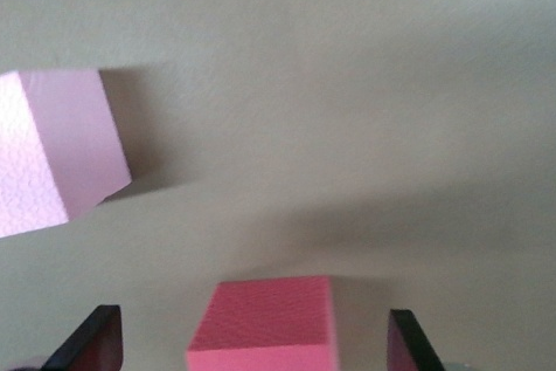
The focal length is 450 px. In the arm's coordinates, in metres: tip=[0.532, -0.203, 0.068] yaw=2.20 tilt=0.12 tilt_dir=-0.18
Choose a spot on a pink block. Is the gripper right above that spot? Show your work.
Pink block: pixel (14, 152)
Spot straight below the gripper: (275, 257)
Gap right in the image ≈ -0.092 m
Gap up in the image ≈ 0.064 m
Image right, in the arm's axes = (cos(yaw), sin(yaw)) = (cos(2.20), sin(2.20)) = (-0.589, 0.808)
Image up, in the arm's axes = (-sin(yaw), cos(yaw)) = (-0.808, -0.589)
Move = gap right × image right + gap up × image up = -0.092 × (-0.589, 0.808) + 0.064 × (-0.808, -0.589) = (0.002, -0.112) m
Target = tip + move = (0.532, -0.203) + (0.002, -0.112) = (0.534, -0.315) m
Length of the move = √(0.002² + (-0.112)²) = 0.112 m
Lined up (within 0.02 m)? 0.112 ≥ 0.02, so no
